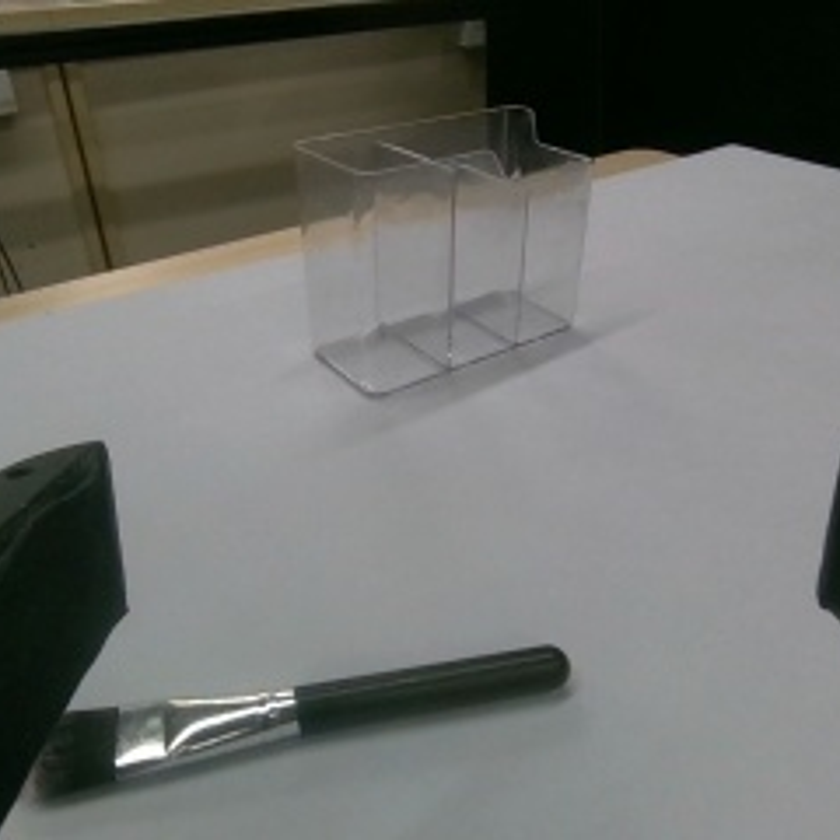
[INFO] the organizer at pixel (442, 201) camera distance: 31 centimeters.
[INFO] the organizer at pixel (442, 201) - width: 13 centimeters.
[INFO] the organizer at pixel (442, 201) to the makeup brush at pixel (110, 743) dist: 23 centimeters.
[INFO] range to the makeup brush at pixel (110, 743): 19 centimeters.
